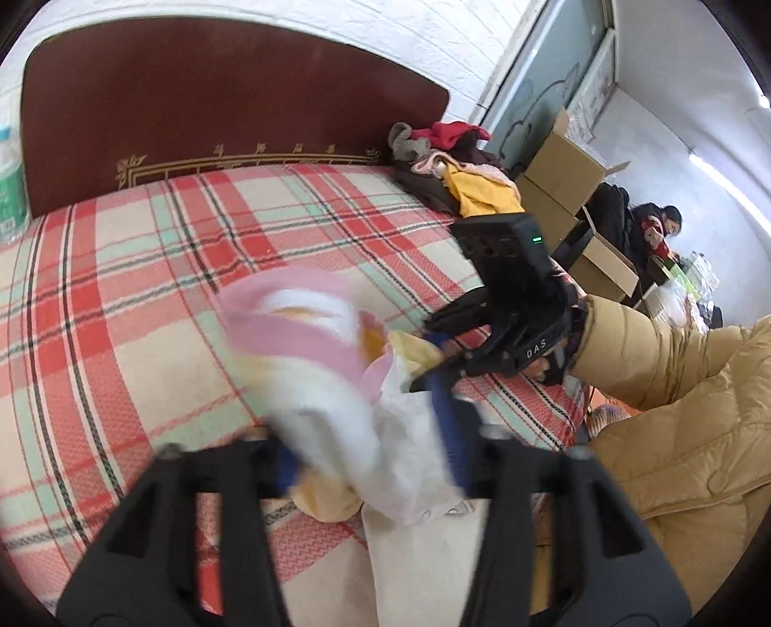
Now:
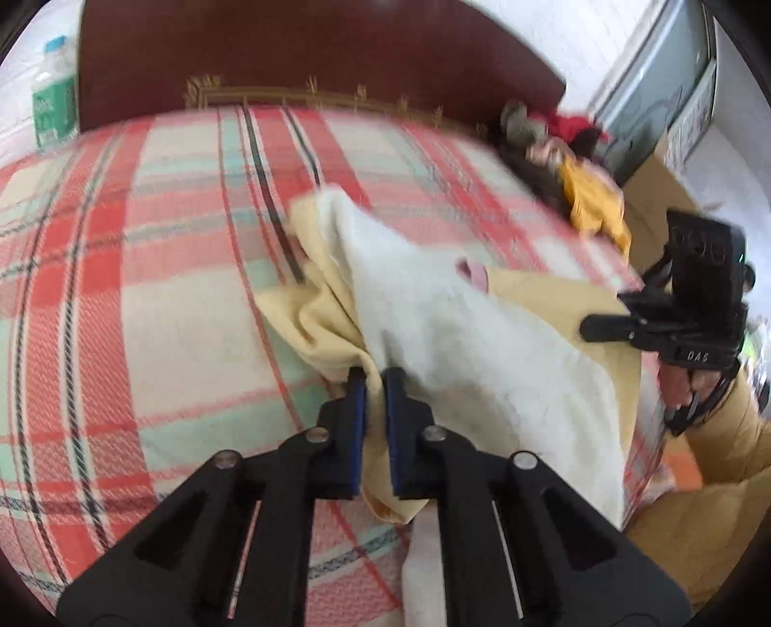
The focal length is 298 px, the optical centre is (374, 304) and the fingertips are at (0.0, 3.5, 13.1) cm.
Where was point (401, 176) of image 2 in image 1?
[301, 221]
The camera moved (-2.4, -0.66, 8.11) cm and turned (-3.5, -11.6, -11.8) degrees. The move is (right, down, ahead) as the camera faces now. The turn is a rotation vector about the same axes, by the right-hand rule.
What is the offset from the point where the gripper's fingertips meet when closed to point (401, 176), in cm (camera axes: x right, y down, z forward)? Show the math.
In image 1: (301, 221)
Lens distortion: too large to triangulate
Depth by eye: about 30.7 cm
Right of the camera: about 2.9 cm
Down from the camera: about -14.2 cm
Offset = (right, down, depth) - fingertips = (2.9, -14.2, 30.7) - (0.0, 3.5, 13.1) = (2.9, -17.7, 17.6) cm
If I closed now, would that point be between the fingertips? no
